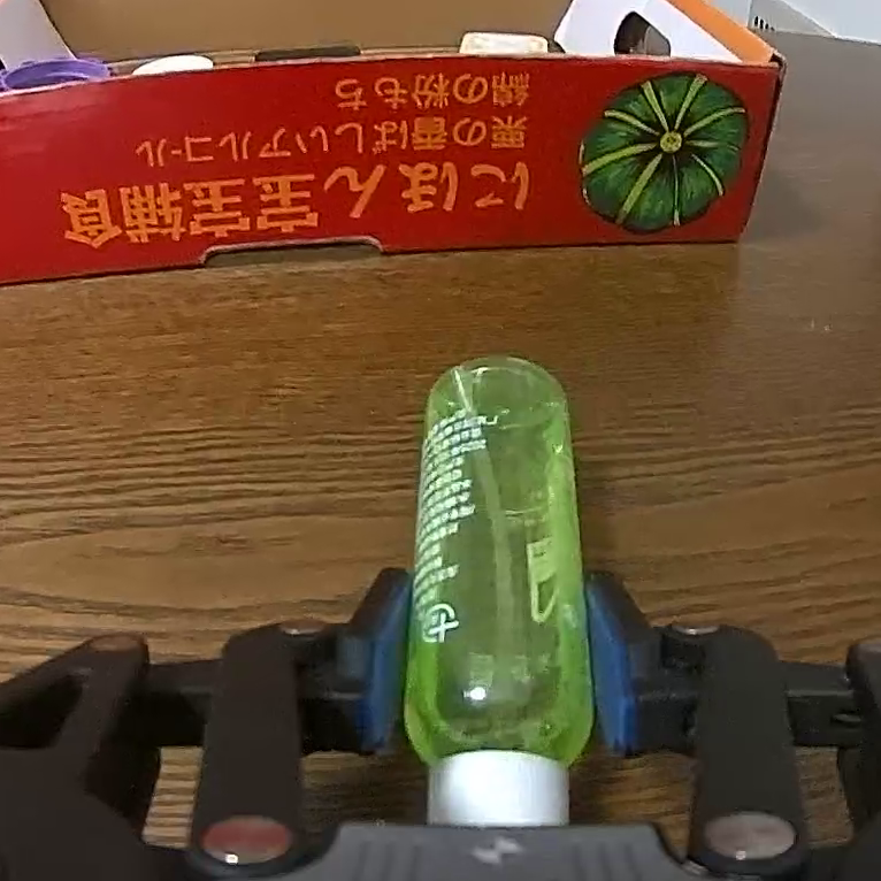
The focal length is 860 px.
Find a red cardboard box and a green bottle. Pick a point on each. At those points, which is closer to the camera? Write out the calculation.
Red cardboard box: at (400, 143), depth ≈ 26.3 cm
Green bottle: at (496, 683), depth ≈ 12.1 cm
Compare the depths: 12.1 < 26.3
Answer: green bottle
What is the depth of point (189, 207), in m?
0.264
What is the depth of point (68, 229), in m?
0.259
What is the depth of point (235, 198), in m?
0.265
